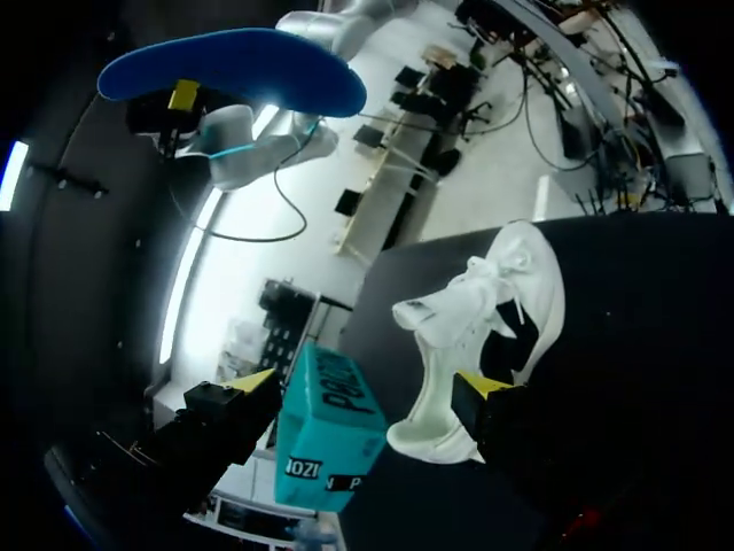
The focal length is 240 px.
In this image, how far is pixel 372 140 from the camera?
9.362ft

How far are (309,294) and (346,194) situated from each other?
1313 millimetres

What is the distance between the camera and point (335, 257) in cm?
319.6

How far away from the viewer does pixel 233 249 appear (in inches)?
114.02

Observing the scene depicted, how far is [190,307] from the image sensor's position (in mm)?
2807

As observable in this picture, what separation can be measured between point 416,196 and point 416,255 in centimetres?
299.2

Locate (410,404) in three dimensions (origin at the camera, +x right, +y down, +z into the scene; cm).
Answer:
(7.4, 21.4, 37.9)

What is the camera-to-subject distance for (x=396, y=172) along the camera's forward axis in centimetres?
338.6

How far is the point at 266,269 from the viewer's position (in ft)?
9.862

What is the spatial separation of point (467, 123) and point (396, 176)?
53.84 inches

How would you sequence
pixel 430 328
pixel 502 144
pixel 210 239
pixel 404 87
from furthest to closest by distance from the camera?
1. pixel 404 87
2. pixel 210 239
3. pixel 502 144
4. pixel 430 328

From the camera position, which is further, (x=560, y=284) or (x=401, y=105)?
(x=401, y=105)

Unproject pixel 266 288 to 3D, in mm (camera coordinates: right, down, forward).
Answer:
(-1196, 85, 2709)

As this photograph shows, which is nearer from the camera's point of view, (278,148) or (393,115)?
(278,148)

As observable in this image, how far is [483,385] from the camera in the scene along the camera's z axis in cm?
8.2

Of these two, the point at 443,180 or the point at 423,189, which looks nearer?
the point at 443,180

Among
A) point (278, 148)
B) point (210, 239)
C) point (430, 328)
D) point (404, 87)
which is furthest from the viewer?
point (404, 87)

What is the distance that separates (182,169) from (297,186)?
168.5cm

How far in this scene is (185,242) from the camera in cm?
227.8

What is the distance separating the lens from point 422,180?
131.72 inches

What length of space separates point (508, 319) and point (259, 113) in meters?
3.580

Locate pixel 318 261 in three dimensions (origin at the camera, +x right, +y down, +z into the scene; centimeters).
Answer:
(-64.7, -26.9, 314.8)

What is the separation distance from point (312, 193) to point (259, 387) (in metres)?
3.309
